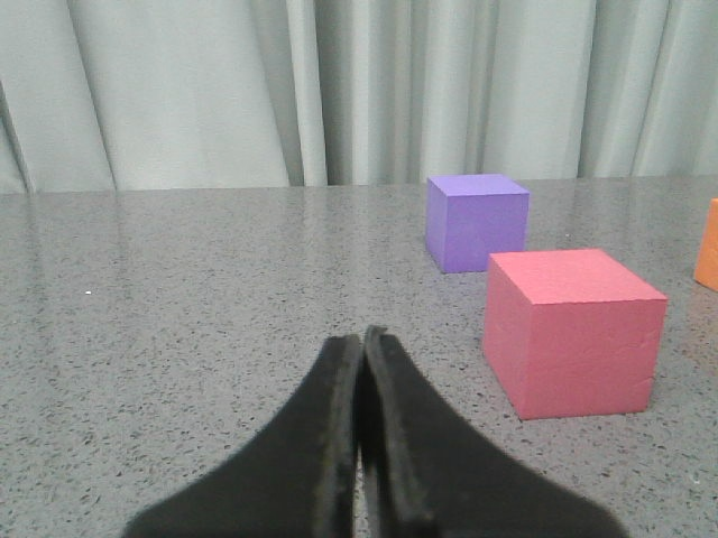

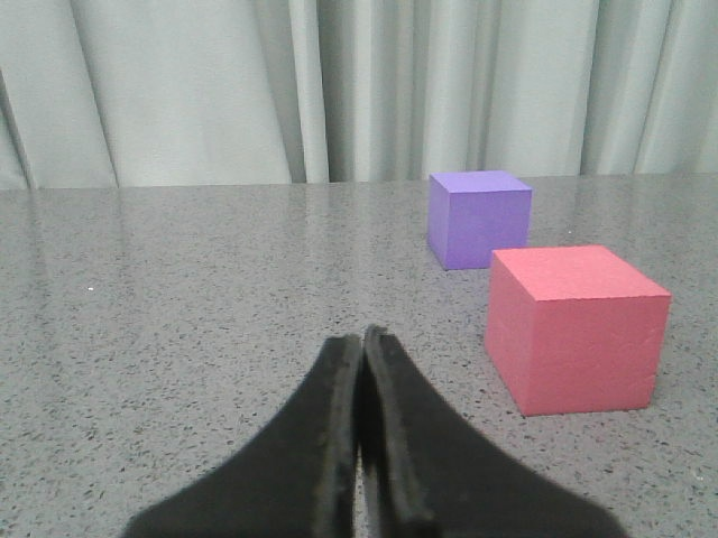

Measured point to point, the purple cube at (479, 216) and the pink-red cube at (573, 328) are 7 in apart.
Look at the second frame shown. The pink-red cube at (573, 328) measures 3 in across.
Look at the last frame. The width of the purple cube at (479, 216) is 3 in.
